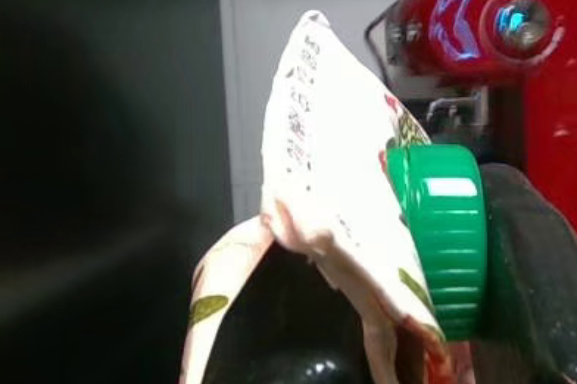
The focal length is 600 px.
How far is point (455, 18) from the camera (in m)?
0.502
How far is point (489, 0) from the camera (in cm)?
49.7
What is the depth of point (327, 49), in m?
0.091
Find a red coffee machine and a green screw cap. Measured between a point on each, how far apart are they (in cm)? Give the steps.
Red coffee machine: pixel (526, 66), depth ≈ 50.9 cm
Green screw cap: pixel (437, 180), depth ≈ 7.7 cm
Offset across the image ≈ 13.9 cm
Depth offset = 50.9 - 7.7 = 43.2 cm
Total distance = sqrt(offset across the image^2 + depth offset^2) = sqrt(13.9^2 + 43.2^2) = 45.4 cm
